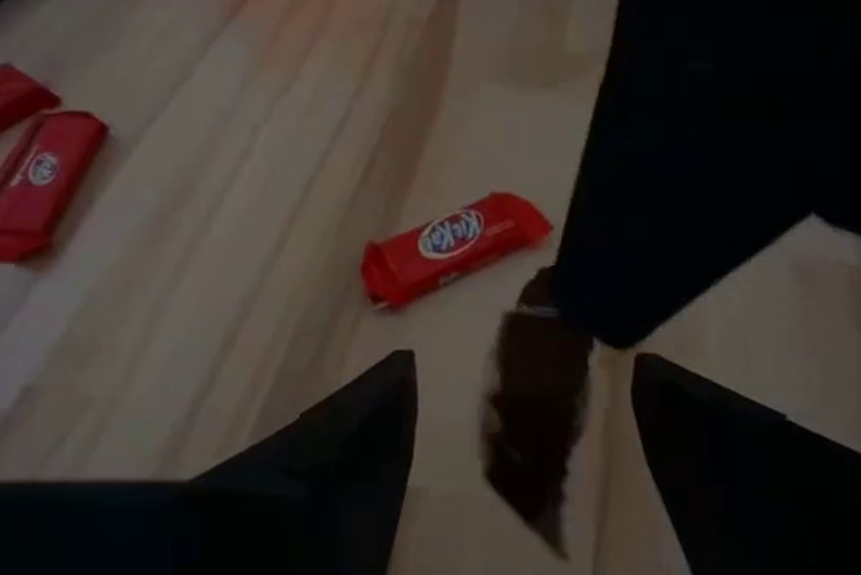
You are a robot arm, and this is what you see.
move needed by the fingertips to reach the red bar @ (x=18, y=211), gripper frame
21.9 centimeters left / 0.9 centimeters up / 13.2 centimeters forward
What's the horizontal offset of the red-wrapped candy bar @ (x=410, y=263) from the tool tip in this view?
4.4 centimeters left
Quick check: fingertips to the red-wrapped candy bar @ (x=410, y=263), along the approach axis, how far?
13.0 centimeters
